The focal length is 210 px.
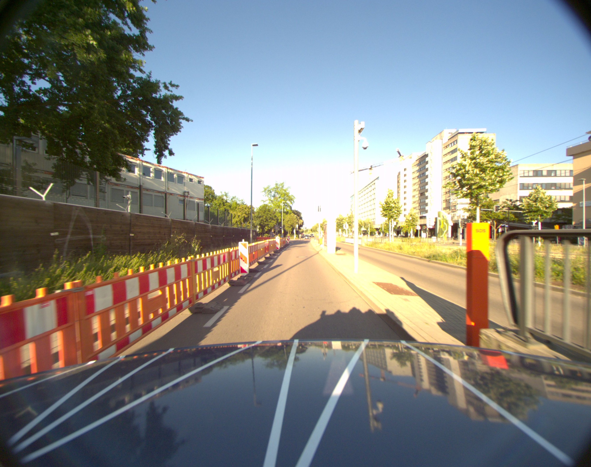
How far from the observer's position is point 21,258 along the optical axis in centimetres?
477

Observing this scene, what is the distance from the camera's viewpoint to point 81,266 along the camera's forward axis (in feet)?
17.3

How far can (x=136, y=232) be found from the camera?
8.07 meters

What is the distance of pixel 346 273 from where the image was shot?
765cm

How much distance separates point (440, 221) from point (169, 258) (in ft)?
224

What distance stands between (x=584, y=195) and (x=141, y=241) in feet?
180

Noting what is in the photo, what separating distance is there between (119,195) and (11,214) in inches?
689

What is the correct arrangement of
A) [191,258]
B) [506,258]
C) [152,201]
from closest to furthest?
1. [506,258]
2. [191,258]
3. [152,201]

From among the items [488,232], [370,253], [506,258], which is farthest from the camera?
[488,232]

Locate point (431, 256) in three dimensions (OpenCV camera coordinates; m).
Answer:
(7.20, 1.10, 11.11)

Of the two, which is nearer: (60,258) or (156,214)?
(60,258)

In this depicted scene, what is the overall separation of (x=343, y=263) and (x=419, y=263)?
410 centimetres

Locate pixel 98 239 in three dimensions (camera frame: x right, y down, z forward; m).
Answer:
(-6.26, 0.11, 6.55)

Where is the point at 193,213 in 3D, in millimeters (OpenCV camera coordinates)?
(-12572, -2703, 25324)

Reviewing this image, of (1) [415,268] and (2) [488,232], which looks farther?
(2) [488,232]

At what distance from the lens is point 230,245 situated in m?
17.2

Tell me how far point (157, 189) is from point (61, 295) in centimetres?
2057

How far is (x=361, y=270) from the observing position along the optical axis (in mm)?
8331

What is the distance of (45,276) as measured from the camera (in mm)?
4343

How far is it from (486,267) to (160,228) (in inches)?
437

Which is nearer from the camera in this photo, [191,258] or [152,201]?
[191,258]

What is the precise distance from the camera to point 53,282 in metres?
4.46

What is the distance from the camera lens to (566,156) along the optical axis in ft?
108
